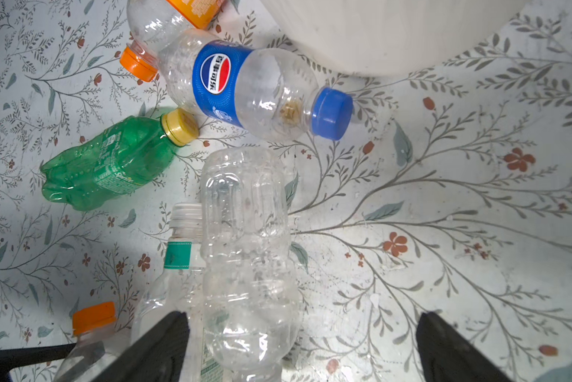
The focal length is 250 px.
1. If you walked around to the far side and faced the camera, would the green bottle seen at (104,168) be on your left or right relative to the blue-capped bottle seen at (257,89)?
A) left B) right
B
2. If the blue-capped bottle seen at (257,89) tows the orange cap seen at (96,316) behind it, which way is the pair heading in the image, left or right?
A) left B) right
B
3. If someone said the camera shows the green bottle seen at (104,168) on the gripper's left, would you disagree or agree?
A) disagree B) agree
B
